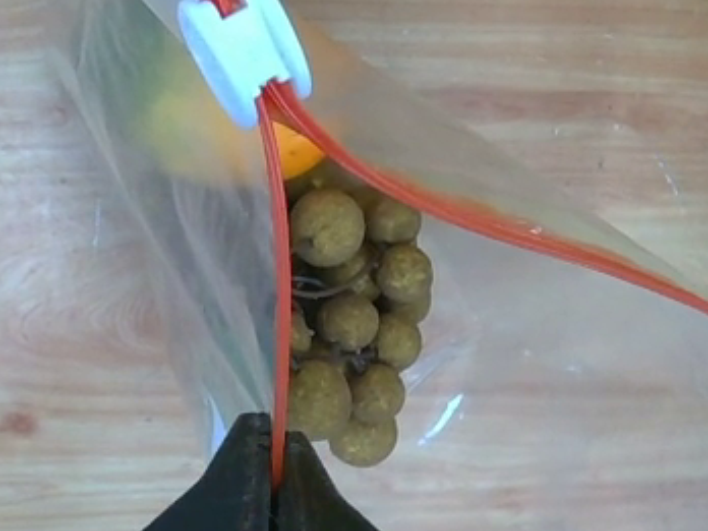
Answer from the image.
Operator: What's the z-distance of the point at x=379, y=293 from the camera?
[A] 29.3 centimetres
[B] 53.5 centimetres
Robot: A
Operator: What's the z-distance of the bag at x=570, y=399 from the camera?
[A] 42.1 centimetres
[B] 24.6 centimetres
[C] 14.4 centimetres
[D] 71.9 centimetres
Robot: A
Operator: What's the z-distance of the point at x=80, y=96 from the camera?
[A] 57.0 centimetres
[B] 11.4 centimetres
[C] 33.3 centimetres
[D] 19.5 centimetres
Robot: C
